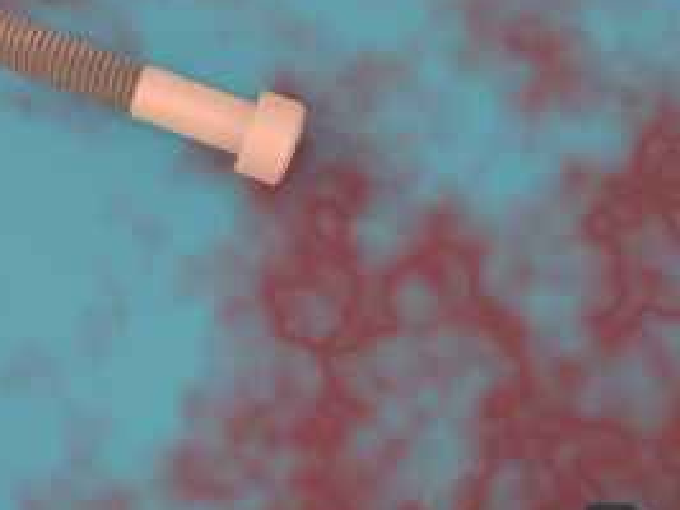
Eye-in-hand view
Distance of the spot at pixel (212,24) from the lens? Answer in centimeters. Answer in JSON.
Answer:
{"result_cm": 13}
How far would I have to move to get from the bolt @ (148,93) to the spot at pixel (243,11) in a straight line? Answer in centimeters. Answer in JSON.
Answer:
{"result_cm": 2}
How far does the spot at pixel (243,11) lie from the point of view of this shot? Answer in centimeters. Answer in JSON.
Answer:
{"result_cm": 13}
Distance of the bolt @ (148,93) from the lens? Answer in centimeters. Answer in JSON.
Answer:
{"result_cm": 12}
how far away is the spot at pixel (357,118) from the camera in this shot
Answer in centimeters. Answer in JSON.
Answer:
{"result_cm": 13}
What depth does the camera see the spot at pixel (115,138) at? Answer in centimeters. Answer in JSON.
Answer:
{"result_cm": 13}
Determine the distance from the spot at pixel (515,95) to the spot at pixel (212,24). Answer in centimeters. Answer in JSON.
Answer:
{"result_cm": 5}
Estimate the camera's range to the spot at pixel (286,14). Answer in centimeters. Answer in JSON.
Answer:
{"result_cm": 13}
